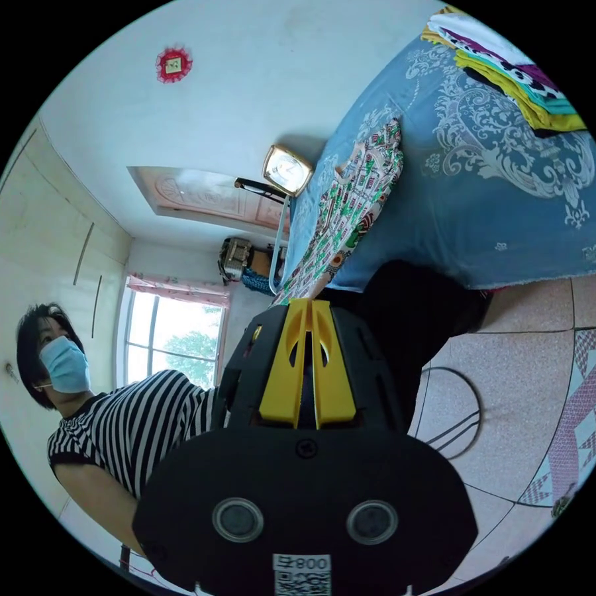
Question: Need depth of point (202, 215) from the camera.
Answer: 2.44 m.

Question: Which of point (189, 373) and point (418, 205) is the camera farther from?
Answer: Point (189, 373).

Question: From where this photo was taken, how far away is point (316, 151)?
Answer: 1.17 m.

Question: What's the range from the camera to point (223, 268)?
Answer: 2.87 m.

